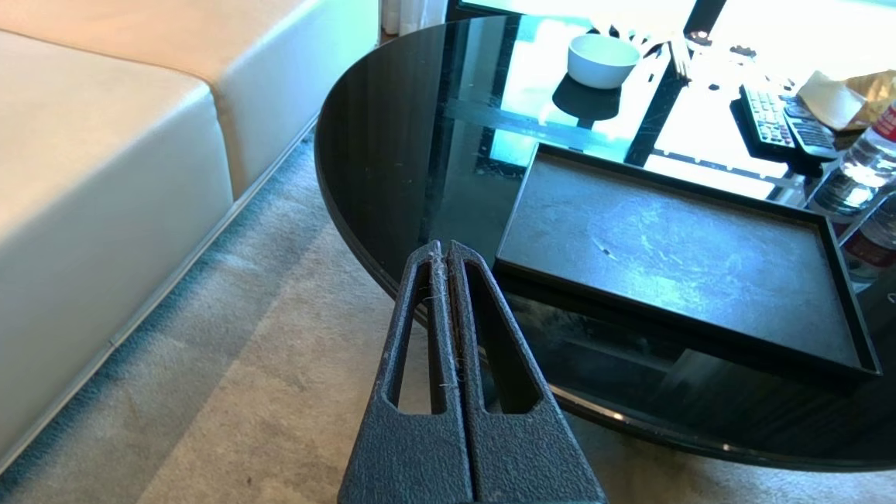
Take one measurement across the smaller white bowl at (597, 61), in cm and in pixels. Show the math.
Actual size ≈ 10.1 cm
Edges: (568, 55), (632, 68)
Apparent size = √((632 - 568)² + (68 - 55)²) = 65 px
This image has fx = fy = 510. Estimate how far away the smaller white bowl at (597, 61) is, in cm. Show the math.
Depth = focal length · actual size / apparent size = 510 · 10.1 / 65 = 79.2 cm
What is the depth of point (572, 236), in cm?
55.4
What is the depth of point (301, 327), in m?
0.998
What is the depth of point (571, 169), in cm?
63.8
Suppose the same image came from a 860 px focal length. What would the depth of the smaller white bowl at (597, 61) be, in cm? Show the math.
Depth = focal length · actual size / apparent size = 860 · 10.1 / 65 = 133.6 cm
